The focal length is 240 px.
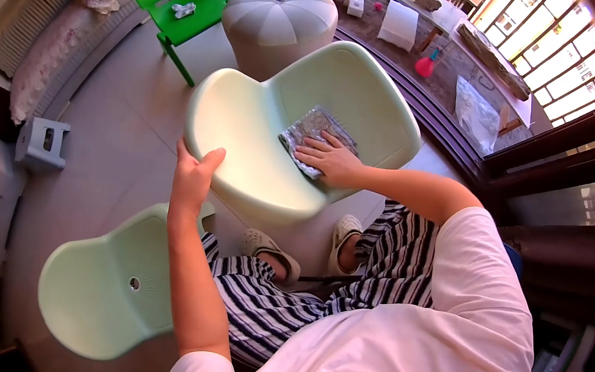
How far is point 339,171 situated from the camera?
447 mm

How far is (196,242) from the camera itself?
293 millimetres

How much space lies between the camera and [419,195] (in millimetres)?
337

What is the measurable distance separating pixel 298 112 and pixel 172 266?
1.386ft

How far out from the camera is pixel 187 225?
11.05 inches

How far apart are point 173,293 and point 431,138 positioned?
1.08m

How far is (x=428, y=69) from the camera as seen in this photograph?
37.99 inches

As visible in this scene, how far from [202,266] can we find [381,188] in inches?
12.22

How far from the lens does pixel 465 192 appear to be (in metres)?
0.29

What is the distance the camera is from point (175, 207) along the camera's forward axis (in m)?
0.28

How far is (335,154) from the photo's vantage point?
49.0cm

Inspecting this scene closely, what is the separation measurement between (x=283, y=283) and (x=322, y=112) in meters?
0.48

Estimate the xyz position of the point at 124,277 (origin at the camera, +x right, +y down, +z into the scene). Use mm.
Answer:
(-467, 242, 494)

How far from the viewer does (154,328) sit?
0.47m

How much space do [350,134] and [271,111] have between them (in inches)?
7.12

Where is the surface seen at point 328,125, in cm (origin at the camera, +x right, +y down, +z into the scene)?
(7.0, -13.3, 52.0)

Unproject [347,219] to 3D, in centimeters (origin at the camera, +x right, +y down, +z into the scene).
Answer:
(16.9, 11.1, 79.7)
